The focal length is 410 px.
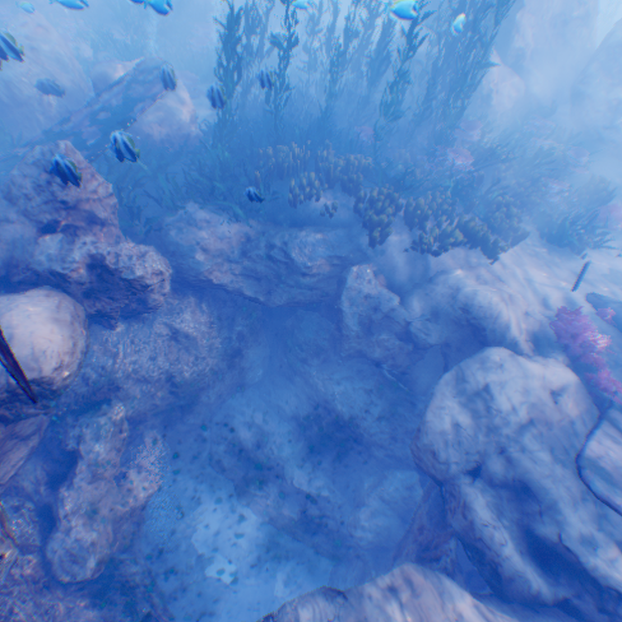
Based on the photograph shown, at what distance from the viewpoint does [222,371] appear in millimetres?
11050

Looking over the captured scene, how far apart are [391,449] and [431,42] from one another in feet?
48.6

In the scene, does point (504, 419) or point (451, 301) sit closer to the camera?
point (504, 419)

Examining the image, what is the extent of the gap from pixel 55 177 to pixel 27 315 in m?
2.81

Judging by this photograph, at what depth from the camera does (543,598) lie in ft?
22.0

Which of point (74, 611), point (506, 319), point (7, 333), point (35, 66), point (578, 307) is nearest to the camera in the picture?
point (7, 333)

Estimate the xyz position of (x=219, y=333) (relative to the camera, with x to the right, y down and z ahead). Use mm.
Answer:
(-2457, 593, 10759)

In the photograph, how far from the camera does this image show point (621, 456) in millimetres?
6916

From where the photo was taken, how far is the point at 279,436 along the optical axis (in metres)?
12.7

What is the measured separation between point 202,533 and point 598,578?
18026 mm

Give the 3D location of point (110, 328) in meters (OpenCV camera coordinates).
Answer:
(-4.47, 0.38, 8.80)

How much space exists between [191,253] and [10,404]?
4.92 meters

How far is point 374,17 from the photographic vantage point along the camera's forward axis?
49.0 ft

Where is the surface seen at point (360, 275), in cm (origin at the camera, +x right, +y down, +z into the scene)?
(118, -87, 1015)

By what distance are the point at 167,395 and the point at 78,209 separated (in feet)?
15.6

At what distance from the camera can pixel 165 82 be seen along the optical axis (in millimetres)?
9344

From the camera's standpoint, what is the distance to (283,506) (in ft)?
38.8

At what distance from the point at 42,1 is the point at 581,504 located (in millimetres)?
25598

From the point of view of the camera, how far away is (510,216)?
1267cm

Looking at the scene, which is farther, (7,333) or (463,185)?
(463,185)

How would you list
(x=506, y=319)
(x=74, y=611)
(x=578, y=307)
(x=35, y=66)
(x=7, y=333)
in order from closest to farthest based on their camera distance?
(x=7, y=333), (x=74, y=611), (x=506, y=319), (x=578, y=307), (x=35, y=66)

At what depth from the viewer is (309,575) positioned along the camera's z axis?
15861 mm
